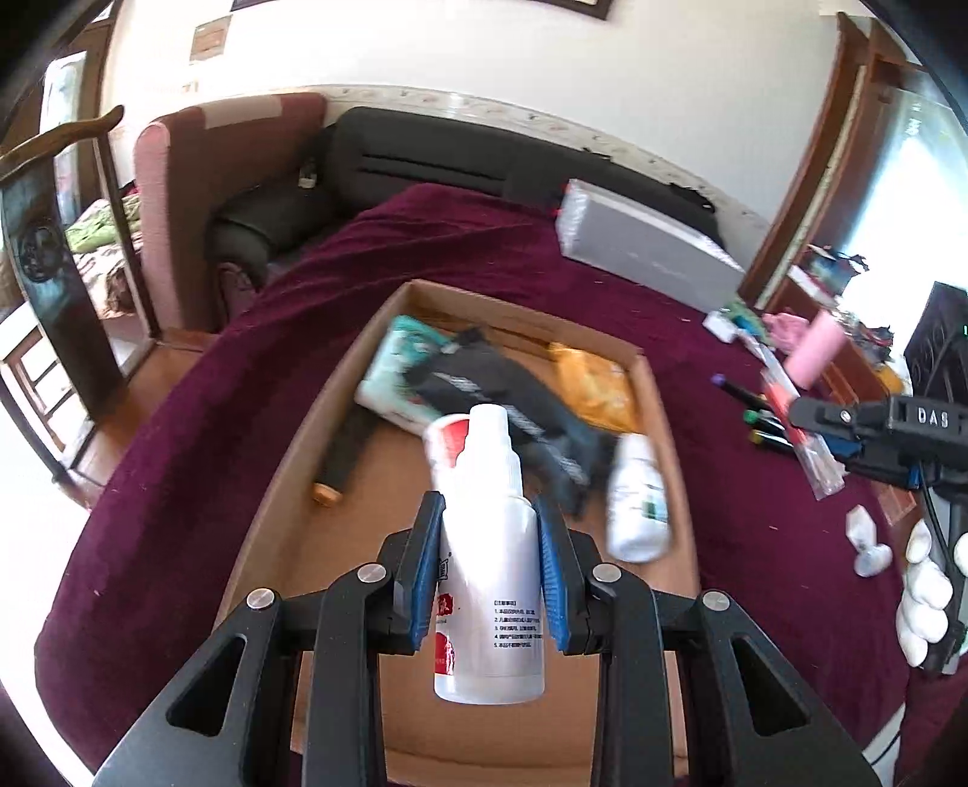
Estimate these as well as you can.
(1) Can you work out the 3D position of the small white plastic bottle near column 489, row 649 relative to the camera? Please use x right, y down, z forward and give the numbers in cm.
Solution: (0.1, 5.9, 7.9)
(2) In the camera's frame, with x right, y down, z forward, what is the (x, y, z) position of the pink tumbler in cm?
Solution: (54.3, -7.2, 46.3)
